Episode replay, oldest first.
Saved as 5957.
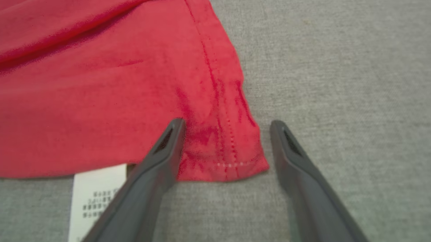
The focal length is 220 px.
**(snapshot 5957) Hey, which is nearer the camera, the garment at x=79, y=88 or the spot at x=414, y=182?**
the spot at x=414, y=182

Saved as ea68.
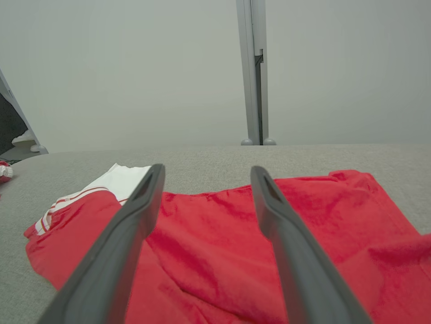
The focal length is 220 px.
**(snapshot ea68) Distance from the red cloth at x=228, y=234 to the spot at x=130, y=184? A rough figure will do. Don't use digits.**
eighteen centimetres

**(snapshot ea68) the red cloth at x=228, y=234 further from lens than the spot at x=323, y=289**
yes

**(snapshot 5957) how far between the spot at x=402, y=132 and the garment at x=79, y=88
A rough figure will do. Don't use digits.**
sixteen centimetres

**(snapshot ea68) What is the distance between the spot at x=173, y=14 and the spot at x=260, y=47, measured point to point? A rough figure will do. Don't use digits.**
twenty-five centimetres

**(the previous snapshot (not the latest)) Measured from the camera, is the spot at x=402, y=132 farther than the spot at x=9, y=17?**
no

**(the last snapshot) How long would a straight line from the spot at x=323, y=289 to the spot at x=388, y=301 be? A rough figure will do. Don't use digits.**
fifteen centimetres

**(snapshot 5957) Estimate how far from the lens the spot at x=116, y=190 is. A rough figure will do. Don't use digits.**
nine centimetres

